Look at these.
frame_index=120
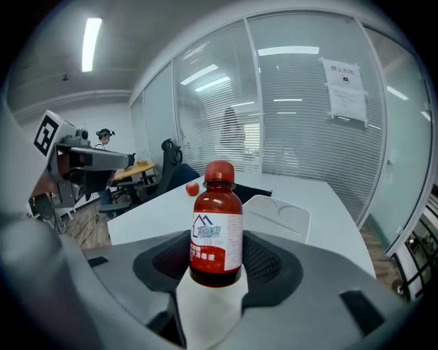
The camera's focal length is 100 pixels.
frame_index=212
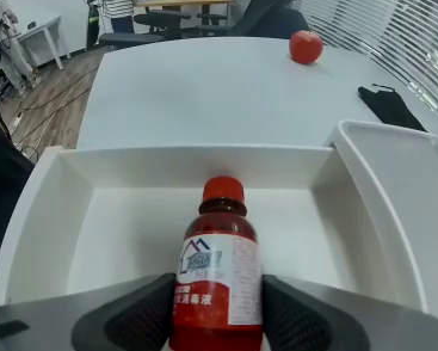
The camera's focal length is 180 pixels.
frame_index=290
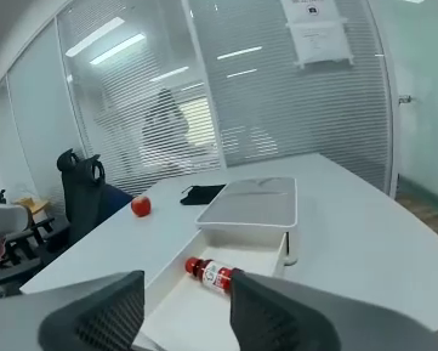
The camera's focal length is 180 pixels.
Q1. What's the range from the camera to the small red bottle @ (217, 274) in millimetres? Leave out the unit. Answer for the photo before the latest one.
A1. 79

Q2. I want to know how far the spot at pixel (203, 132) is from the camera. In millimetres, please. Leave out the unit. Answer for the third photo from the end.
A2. 1048

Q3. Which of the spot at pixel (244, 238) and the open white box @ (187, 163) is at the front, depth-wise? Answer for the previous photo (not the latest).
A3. spot at pixel (244, 238)

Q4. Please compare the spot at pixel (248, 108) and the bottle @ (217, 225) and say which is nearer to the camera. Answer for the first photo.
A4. bottle @ (217, 225)

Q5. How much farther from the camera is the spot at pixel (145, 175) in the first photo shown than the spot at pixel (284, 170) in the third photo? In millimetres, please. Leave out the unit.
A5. 855

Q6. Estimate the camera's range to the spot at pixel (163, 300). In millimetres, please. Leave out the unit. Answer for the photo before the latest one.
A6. 78

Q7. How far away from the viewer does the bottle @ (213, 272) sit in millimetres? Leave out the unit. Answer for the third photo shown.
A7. 261

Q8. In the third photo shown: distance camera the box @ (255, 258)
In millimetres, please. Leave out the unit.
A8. 329

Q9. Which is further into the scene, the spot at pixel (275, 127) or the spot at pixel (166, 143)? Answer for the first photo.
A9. spot at pixel (166, 143)

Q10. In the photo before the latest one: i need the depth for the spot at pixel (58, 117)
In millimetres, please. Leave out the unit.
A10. 1257

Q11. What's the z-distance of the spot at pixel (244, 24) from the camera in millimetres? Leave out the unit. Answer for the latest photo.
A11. 857

